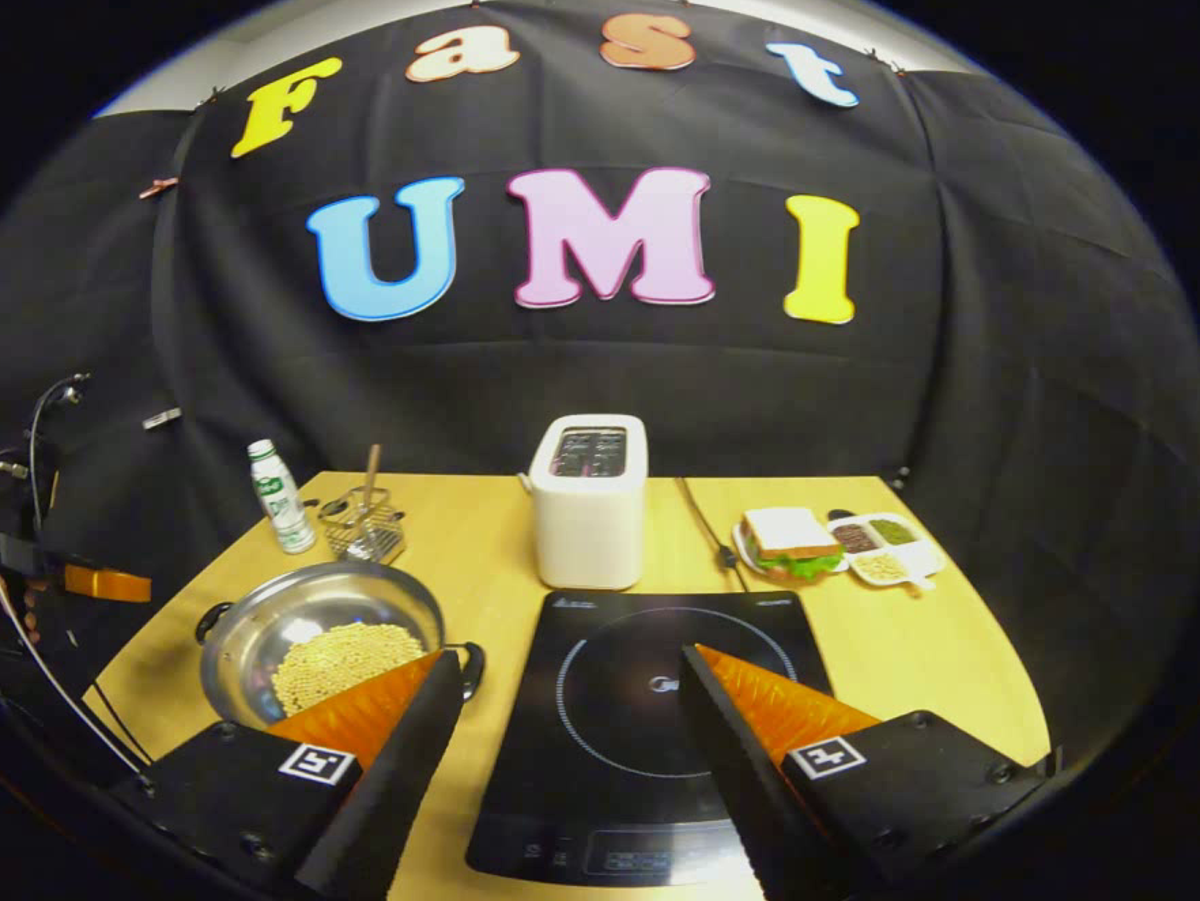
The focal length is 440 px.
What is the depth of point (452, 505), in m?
0.729
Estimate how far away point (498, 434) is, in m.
0.913
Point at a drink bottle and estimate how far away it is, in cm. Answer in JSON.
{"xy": [276, 496], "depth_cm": 54.9}
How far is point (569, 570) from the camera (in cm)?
50.0
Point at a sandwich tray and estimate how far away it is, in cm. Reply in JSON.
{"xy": [787, 535], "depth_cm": 50.1}
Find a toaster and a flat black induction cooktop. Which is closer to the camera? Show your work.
Toaster: at (588, 498), depth: about 45.1 cm
Flat black induction cooktop: at (634, 727), depth: about 28.6 cm
Compare the depths: 28.6 < 45.1
Answer: flat black induction cooktop
